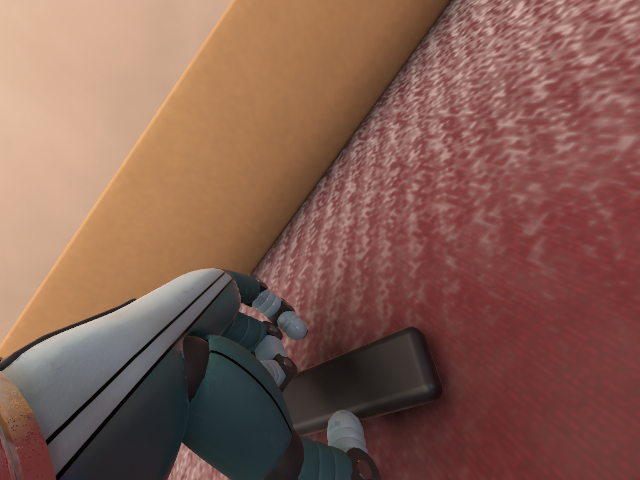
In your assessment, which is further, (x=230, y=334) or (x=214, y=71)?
(x=214, y=71)

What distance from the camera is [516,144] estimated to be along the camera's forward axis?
0.468 feet

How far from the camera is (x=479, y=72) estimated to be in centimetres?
18.5

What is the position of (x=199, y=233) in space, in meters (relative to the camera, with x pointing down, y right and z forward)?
(-0.005, -0.097, 0.230)

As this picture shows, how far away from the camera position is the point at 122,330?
6.2 centimetres

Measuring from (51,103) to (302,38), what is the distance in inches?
39.13

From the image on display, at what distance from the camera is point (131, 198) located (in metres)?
0.201

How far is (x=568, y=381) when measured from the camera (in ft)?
0.298

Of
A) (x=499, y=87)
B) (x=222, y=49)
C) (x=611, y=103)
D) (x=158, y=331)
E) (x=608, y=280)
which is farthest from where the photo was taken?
(x=222, y=49)

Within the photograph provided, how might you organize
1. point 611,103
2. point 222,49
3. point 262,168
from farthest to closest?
point 262,168, point 222,49, point 611,103

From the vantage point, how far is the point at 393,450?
0.382 ft

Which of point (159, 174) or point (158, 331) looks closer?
point (158, 331)

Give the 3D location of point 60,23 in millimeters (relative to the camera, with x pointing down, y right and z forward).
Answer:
(-577, -692, 762)

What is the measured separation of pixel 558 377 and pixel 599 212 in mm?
62

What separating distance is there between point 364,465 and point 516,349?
0.067m

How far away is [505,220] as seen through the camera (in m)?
0.129

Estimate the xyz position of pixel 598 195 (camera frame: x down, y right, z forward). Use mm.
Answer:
(-17, 106, 109)

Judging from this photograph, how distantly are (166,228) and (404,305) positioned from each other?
0.181 metres

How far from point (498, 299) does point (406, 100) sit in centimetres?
17.6

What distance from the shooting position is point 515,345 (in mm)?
105

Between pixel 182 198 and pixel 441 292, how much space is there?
18.8 centimetres

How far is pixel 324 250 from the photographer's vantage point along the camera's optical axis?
21.0 cm

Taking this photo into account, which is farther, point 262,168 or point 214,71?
point 262,168
